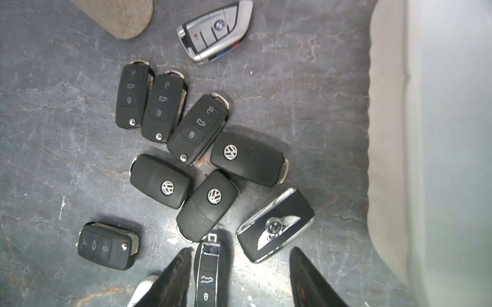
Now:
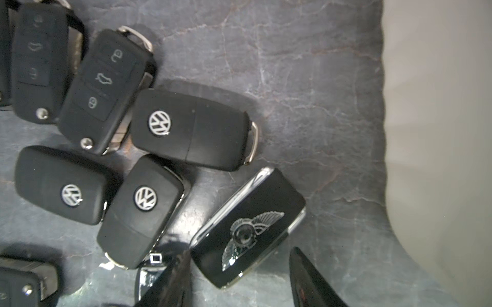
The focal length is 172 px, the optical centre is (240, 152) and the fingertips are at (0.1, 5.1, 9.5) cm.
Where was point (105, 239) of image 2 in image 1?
[182, 219]
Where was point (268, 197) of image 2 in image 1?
[291, 206]
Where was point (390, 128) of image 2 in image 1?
[371, 174]
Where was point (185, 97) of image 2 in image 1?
[247, 139]
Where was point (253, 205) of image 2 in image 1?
[281, 210]
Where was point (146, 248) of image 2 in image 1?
[209, 229]
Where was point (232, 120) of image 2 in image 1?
[274, 156]
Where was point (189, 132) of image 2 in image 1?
[247, 160]
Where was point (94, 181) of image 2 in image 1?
[183, 181]
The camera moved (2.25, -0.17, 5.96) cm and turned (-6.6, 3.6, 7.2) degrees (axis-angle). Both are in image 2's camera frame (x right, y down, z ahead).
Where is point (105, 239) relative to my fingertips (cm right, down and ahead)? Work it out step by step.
Match in image 1: (182, 219)
Lens distortion: small
With the camera's turn undone = (182, 219) rotated by (6.6, -3.6, -7.2) degrees = (180, 205)
Shift in x = 180 - 105 = 75 px
Pixels from centre = 180 - 240 = -60 px
Depth = (focal length * move right - pixels from centre * move ahead) / shift = (172 * 2.25 - (-60) * 5.96) / 75 = (387 - (-357.6)) / 75 = 744.6 / 75 = 9.9 cm
Right of the camera ~ -7.8 cm
Down from the camera ~ 4.7 cm
Offset = (right, down, depth) - fingertips = (-7.8, 4.7, 9.9) - (0.1, 5.1, 9.5) = (-7.9, -0.4, 0.4) cm
Between the fingers? no
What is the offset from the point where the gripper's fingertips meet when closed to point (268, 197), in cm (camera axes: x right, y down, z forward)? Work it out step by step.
Match in image 1: (291, 206)
Lens distortion: small, but non-square pixels can throw off triangulation
Depth ~ 8.8 cm
Right of the camera ~ 1.4 cm
Down from the camera ~ 2.1 cm
Offset = (right, down, depth) - fingertips = (1.4, 2.1, 8.8) - (0.1, 5.1, 9.5) = (1.3, -3.0, -0.7) cm
Between the fingers? no
